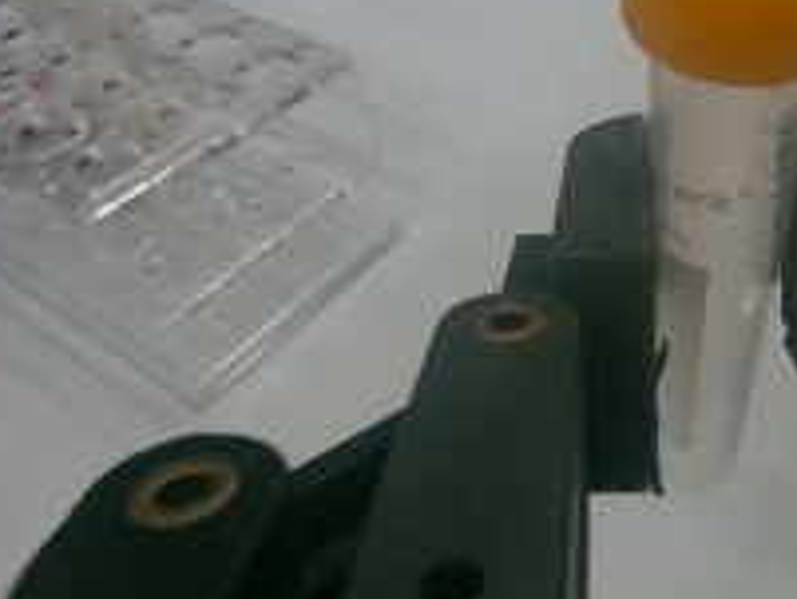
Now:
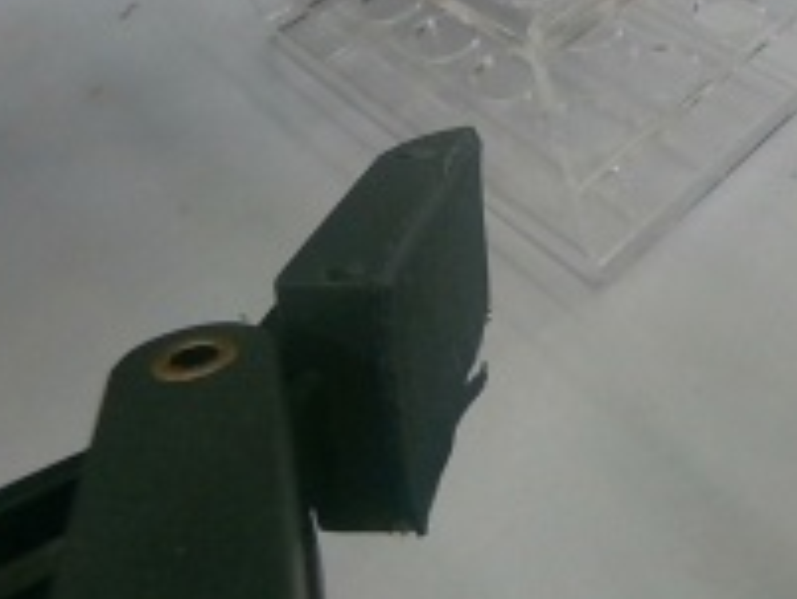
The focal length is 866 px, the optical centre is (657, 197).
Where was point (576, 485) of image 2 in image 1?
hidden
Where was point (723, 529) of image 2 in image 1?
hidden
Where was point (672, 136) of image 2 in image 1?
[280, 274]
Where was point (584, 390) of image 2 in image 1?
hidden
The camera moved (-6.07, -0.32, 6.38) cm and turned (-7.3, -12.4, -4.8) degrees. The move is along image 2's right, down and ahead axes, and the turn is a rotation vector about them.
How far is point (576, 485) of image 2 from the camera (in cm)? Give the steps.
Match in image 1: hidden, so can't triangulate
Depth by eye ≈ 17.0 cm
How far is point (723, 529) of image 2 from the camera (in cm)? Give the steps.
Match in image 1: hidden, so can't triangulate
Depth by eye ≈ 16.1 cm
